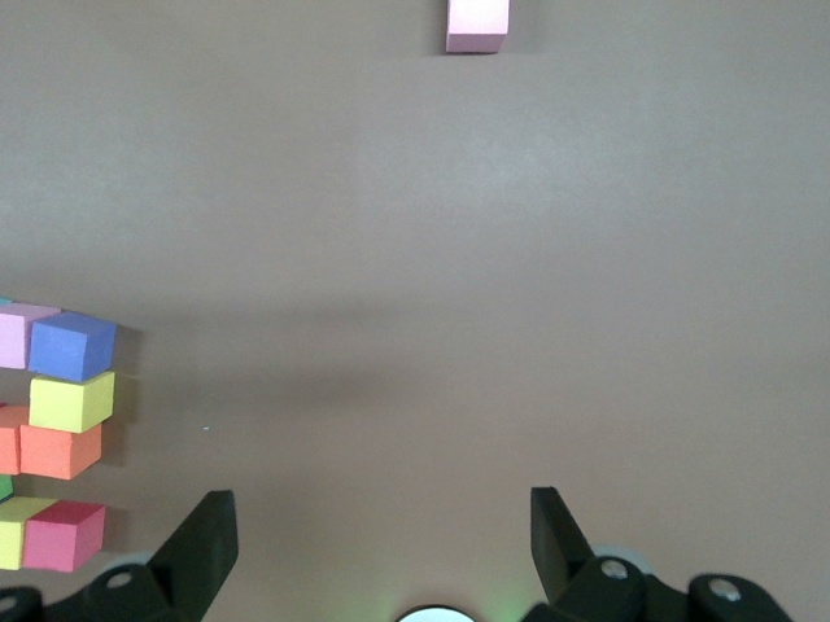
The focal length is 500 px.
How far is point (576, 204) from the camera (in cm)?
58.6
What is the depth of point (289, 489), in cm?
66.6
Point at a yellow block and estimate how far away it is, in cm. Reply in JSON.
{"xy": [70, 407], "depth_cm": 57.4}
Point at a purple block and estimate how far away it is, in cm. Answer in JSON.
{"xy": [18, 316], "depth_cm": 55.1}
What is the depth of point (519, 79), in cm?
56.1
